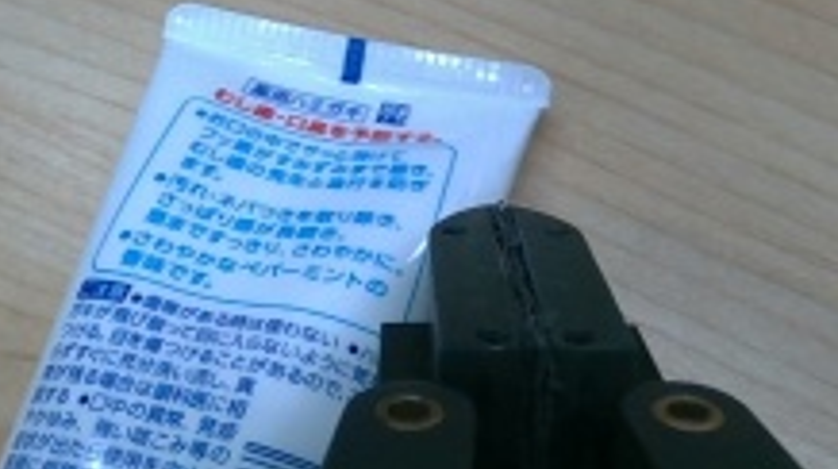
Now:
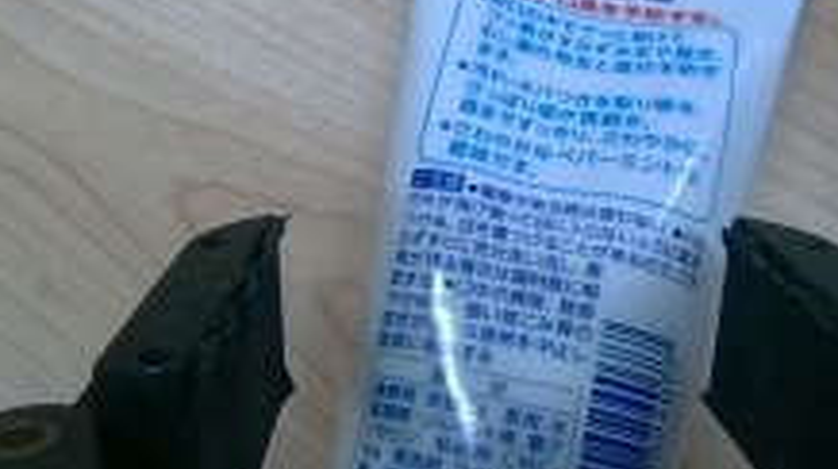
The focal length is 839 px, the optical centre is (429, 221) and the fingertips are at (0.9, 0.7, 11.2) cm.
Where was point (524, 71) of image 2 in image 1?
[230, 186]
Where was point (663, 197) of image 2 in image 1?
[340, 309]
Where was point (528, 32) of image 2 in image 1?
[244, 150]
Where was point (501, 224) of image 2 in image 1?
[157, 336]
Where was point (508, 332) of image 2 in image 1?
[136, 453]
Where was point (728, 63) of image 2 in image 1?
[440, 178]
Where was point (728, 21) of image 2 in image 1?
[450, 140]
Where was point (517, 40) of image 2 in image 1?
[229, 157]
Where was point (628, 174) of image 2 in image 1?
[309, 286]
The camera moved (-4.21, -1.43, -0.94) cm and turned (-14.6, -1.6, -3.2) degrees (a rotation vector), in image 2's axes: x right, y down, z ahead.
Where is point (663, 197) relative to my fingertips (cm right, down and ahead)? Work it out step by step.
Match in image 1: (340, 309)
Lens distortion: small
Corrected for the turn = (340, 309) rotated by (14.6, 1.6, 3.2) degrees = (364, 90)
Disparity in x = 364 − 663 = -299 px
Pixels from centre = 364 − 429 = -65 px
Depth = (focal length × move right − pixels from centre × move ahead) / disparity = (839 × (-4.21) − (-65) × (-0.94)) / (-299) = (-3532.19 − 61.1) / (-299) = -3593.29 / (-299) = 12.0 cm
Right of the camera = (x − centre x) × depth / focal length = (663 − 429) × 12.0 / 839 = 3.3 cm
Down from the camera = (y − centre y) × depth / focal length = (197 − 221) × 12.0 / 839 = -0.3 cm
From the fingertips = (right, down, depth) − fingertips = (3.3, -0.3, 12.0) − (0.9, 0.7, 11.2) = (2.4, -1.0, 0.8) cm
Between the fingers? maybe
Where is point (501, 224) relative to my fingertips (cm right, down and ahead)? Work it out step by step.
Match in image 1: (157, 336)
Lens distortion: small
Corrected for the turn = (157, 336) rotated by (14.6, 1.6, 3.2) degrees = (183, 106)
Disparity in x = 183 − 501 = -318 px
Pixels from centre = 183 − 429 = -246 px
Depth = (focal length × move right − pixels from centre × move ahead) / disparity = (839 × (-4.21) − (-246) × (-0.94)) / (-318) = (-3532.19 − 231.24) / (-318) = -3763.43 / (-318) = 11.8 cm
Right of the camera = (x − centre x) × depth / focal length = (501 − 429) × 11.8 / 839 = 1.0 cm
Down from the camera = (y − centre y) × depth / focal length = (224 − 221) × 11.8 / 839 = 0.0 cm
From the fingertips = (right, down, depth) − fingertips = (1.0, 0.0, 11.8) − (0.9, 0.7, 11.2) = (0.1, -0.7, 0.6) cm
Between the fingers? maybe
